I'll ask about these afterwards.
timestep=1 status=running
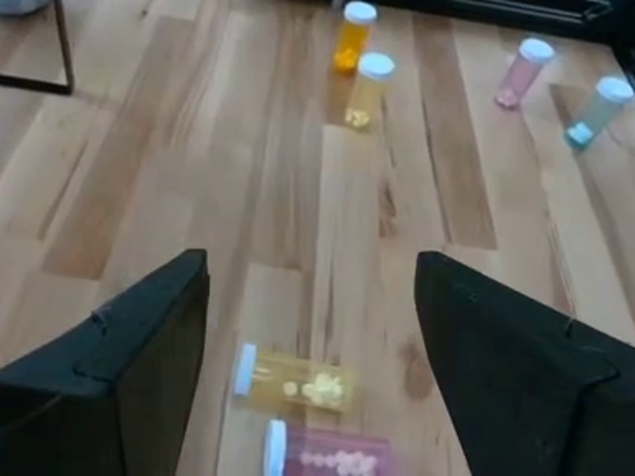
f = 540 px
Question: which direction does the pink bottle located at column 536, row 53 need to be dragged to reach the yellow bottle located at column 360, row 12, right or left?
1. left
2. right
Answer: 1

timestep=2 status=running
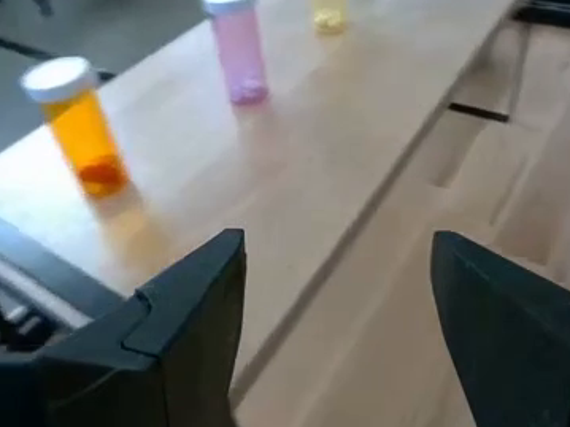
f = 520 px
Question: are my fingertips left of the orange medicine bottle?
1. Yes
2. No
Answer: 2

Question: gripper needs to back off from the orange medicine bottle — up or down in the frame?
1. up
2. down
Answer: 2

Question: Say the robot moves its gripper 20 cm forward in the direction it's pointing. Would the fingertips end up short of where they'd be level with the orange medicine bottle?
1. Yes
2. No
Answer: 2

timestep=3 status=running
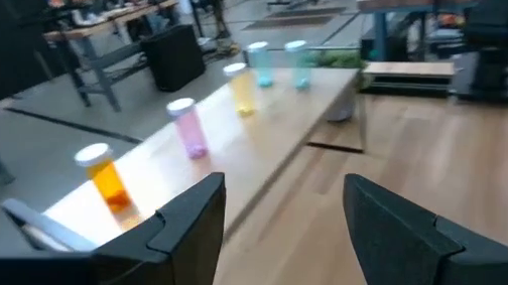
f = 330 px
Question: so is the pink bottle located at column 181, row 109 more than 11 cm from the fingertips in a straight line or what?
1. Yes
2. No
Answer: 1

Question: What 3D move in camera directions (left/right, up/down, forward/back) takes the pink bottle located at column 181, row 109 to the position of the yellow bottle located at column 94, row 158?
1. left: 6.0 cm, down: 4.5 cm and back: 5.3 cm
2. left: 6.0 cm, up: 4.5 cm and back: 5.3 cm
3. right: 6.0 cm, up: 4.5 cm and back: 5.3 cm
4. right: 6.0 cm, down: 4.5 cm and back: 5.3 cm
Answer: 1

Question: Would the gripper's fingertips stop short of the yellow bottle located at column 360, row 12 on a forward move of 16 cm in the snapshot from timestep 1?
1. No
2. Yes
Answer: 2

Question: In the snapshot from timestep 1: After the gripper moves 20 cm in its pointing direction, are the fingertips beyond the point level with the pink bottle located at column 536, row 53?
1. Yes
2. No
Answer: 2

